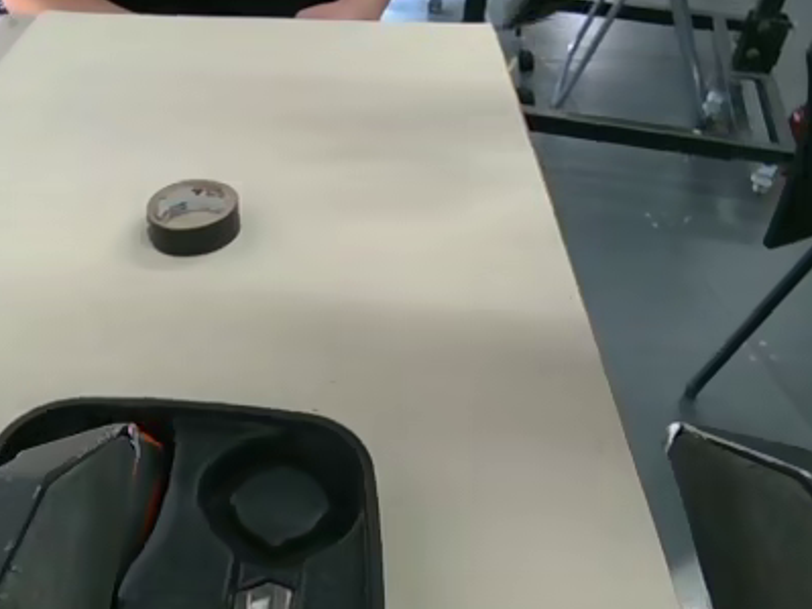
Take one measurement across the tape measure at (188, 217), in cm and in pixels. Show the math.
Physical size ≈ 4.9 cm
Edge pixels: (147, 217), (239, 217)
Size in pixels = 239 − 147 = 92 px
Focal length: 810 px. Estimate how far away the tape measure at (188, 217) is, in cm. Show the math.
Depth = focal length × physical size ÷ size in pixels = 810 × 4.9 ÷ 92 = 43.1 cm
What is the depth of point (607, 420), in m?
0.346
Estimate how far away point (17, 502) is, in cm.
7.3
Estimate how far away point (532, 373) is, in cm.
36.7
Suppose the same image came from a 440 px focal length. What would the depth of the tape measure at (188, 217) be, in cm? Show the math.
Depth = focal length × physical size ÷ size in pixels = 440 × 4.9 ÷ 92 = 23.4 cm
